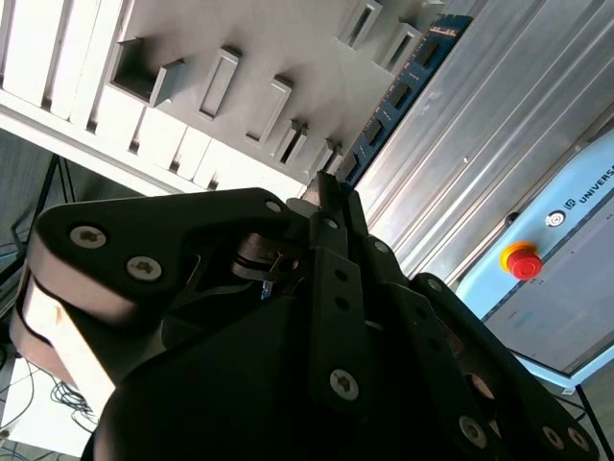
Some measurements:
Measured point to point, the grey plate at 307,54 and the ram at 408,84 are seven inches apart.
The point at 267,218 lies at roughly four inches from the camera.
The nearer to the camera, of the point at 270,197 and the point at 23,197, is the point at 270,197.
